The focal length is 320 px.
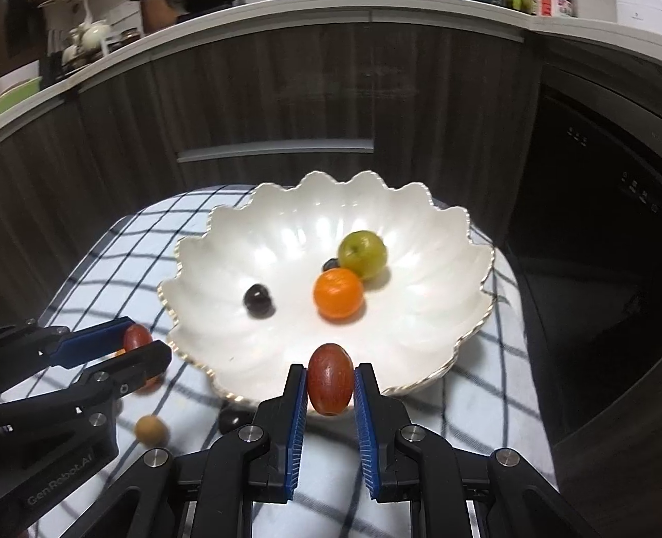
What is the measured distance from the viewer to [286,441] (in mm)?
75

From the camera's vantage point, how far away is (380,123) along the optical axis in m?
0.723

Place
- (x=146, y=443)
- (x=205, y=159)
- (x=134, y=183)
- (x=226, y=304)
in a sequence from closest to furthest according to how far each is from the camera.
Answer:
(x=146, y=443)
(x=226, y=304)
(x=205, y=159)
(x=134, y=183)

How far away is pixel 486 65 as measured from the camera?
560mm

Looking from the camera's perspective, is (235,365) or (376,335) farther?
(376,335)

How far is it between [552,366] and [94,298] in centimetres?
81.3

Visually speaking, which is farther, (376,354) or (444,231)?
(444,231)

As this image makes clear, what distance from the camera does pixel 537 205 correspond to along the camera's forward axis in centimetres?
62.8

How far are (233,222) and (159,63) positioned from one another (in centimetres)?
70.2

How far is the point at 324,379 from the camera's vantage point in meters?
0.109

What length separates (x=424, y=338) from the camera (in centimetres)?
24.2

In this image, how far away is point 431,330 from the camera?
0.805 ft

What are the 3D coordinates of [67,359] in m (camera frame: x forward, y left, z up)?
(0.116, 0.137, -0.044)

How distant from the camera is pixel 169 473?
0.058 metres

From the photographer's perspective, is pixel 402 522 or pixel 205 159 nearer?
pixel 402 522

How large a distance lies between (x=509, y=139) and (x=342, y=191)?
598 millimetres

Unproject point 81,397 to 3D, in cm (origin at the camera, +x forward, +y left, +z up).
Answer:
(8.4, 9.4, -4.7)

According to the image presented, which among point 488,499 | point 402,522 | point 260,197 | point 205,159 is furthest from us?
point 205,159

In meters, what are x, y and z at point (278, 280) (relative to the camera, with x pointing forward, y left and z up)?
(0.327, 0.054, -0.012)

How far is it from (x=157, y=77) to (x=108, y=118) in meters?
0.256

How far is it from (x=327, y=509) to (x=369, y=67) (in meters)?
0.788

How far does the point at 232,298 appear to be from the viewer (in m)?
0.302

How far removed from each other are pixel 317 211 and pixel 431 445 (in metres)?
0.319
